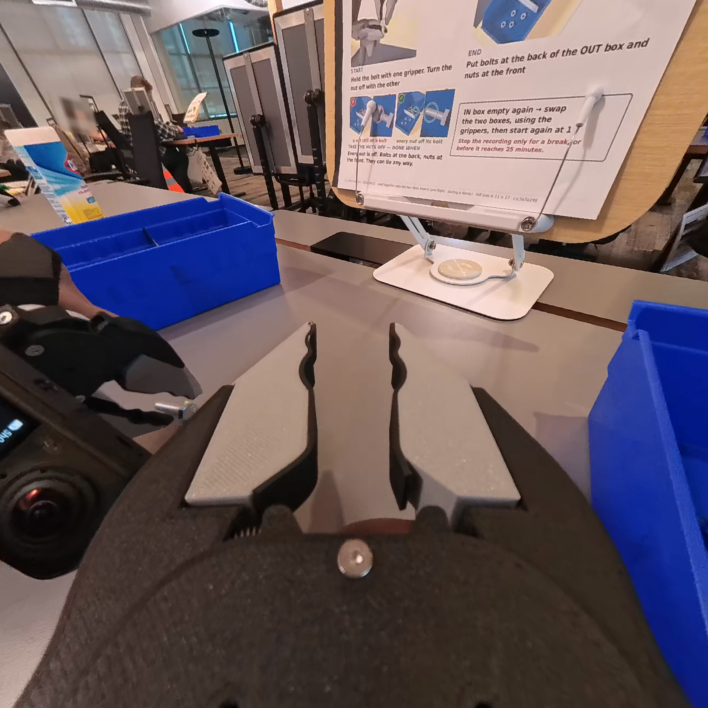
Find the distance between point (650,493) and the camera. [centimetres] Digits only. 12.3
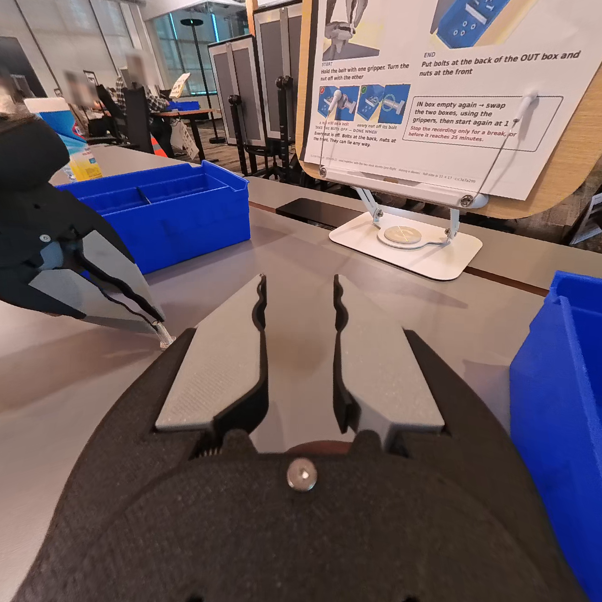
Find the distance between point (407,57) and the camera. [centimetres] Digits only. 26.4
